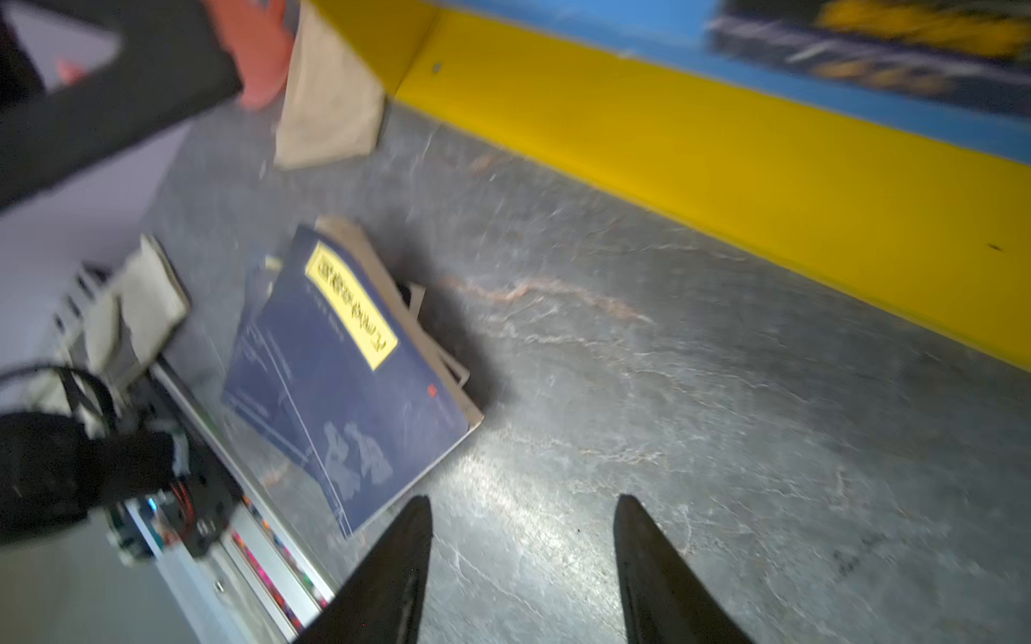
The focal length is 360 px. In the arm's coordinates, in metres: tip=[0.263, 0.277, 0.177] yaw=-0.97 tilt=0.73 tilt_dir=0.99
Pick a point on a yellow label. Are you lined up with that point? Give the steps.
Yellow label: pixel (327, 271)
Where the gripper would land if lowered vertically: (595, 435)
Gap right in the image ≈ -0.196 m
Gap up in the image ≈ 0.115 m
Image right, in the arm's axes = (cos(yaw), sin(yaw)) = (cos(-0.97), sin(-0.97)) = (0.565, -0.825)
Image up, in the arm's axes = (-sin(yaw), cos(yaw)) = (0.825, 0.565)
Move = gap right × image right + gap up × image up = -0.196 × (0.565, -0.825) + 0.115 × (0.825, 0.565) = (-0.016, 0.227) m
Target = tip + move = (0.263, 0.277) + (-0.016, 0.227) = (0.247, 0.504) m
Length of the move = √((-0.016)² + 0.227²) = 0.228 m
Lined up (within 0.02 m)? 0.228 ≥ 0.02, so no
